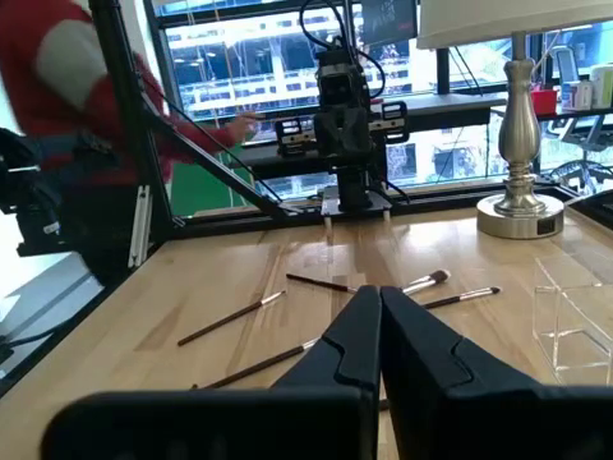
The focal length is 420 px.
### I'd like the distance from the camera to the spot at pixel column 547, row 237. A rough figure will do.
22 in.

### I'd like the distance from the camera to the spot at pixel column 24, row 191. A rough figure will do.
29 in.

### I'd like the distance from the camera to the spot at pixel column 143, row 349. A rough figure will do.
18 in.

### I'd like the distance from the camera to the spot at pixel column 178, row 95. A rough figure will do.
139 in.

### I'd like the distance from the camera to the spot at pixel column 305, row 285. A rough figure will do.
21 in.

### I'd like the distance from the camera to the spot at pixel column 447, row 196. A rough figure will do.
30 in.

